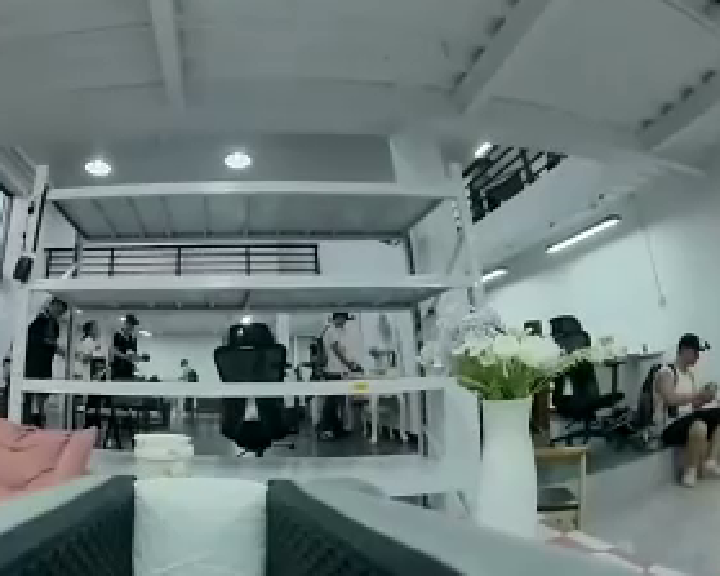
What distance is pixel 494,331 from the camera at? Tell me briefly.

Roughly 0.63 m.

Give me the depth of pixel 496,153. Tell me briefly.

Looks like 5.45 m.

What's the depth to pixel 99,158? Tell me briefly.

Approximately 4.58 m.

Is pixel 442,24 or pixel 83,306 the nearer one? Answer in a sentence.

I'd say pixel 83,306.

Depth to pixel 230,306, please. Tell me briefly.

Estimated at 1.89 m.

